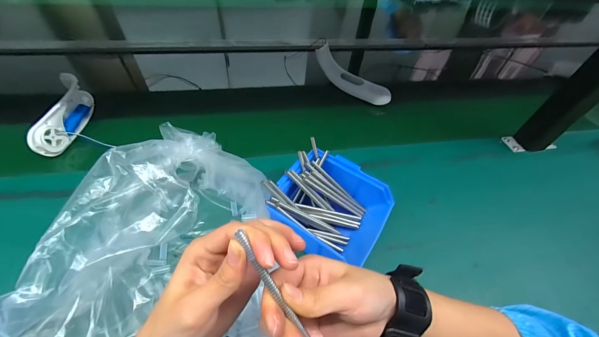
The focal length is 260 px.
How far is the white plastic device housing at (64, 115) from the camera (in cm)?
45.4
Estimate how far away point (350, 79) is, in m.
0.558
